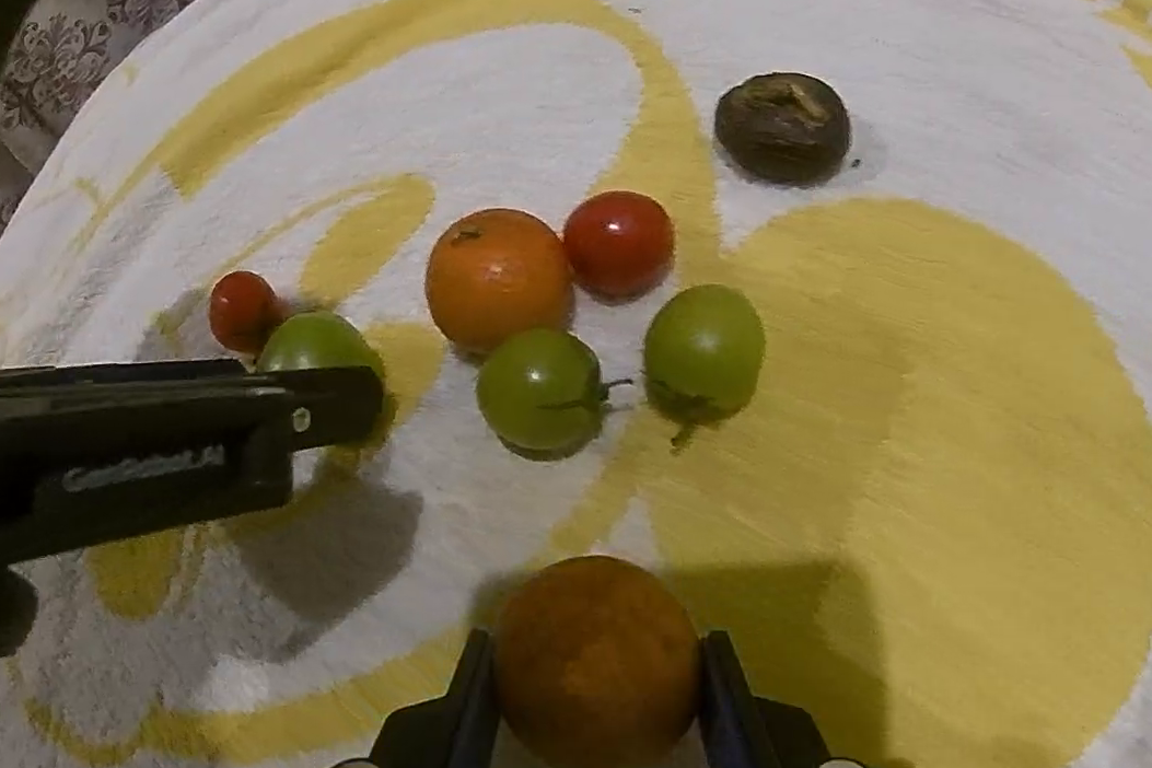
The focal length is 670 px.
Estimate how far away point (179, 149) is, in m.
0.250
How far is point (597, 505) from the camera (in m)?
0.158
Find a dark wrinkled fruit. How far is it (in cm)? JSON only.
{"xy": [779, 125], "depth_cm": 16.1}
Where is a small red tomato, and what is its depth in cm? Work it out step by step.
Pixel: (621, 233)
Endpoints: (565, 244), (673, 244)
Apparent span = 673 − 565 = 108 px
True span ≈ 2.7 cm
Depth = focal length × true span ÷ apparent span = 670 × 2.7 ÷ 108 = 16.8 cm
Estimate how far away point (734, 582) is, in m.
0.145
